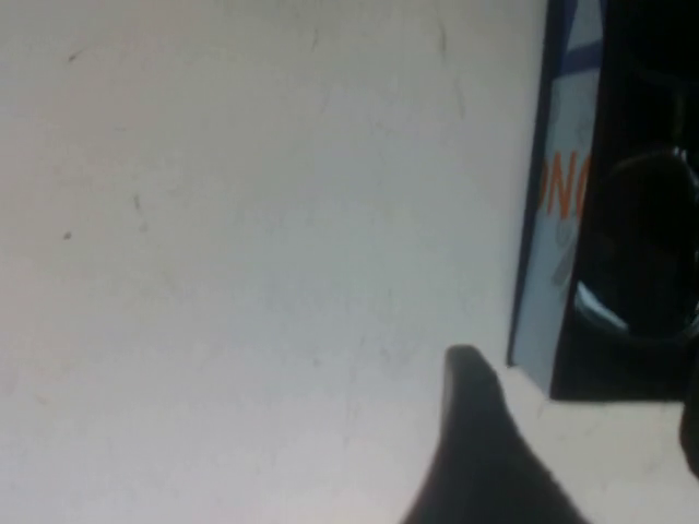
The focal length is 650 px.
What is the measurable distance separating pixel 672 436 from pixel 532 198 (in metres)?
0.108

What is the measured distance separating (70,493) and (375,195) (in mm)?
150

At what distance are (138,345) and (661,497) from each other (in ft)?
0.666

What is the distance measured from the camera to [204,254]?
8.80 inches

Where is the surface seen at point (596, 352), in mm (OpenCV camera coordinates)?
(78, 25, 201)

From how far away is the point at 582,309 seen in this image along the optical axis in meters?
0.199

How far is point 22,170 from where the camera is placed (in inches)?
8.42

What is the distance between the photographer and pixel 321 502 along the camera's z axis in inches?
9.53

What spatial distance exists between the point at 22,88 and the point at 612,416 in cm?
23.3

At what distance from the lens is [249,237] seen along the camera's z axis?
8.80 inches

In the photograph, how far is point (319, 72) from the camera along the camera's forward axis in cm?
21.6

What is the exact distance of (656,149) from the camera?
19.1 centimetres

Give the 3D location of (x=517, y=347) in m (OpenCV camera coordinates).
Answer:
(0.062, 0.028, 0.232)

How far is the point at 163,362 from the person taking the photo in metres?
0.229

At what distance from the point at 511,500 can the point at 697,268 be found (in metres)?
0.157

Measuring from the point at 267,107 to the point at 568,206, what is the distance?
0.331ft

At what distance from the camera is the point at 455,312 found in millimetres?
234

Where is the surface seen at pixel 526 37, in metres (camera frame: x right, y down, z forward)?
(0.062, -0.077, 0.219)
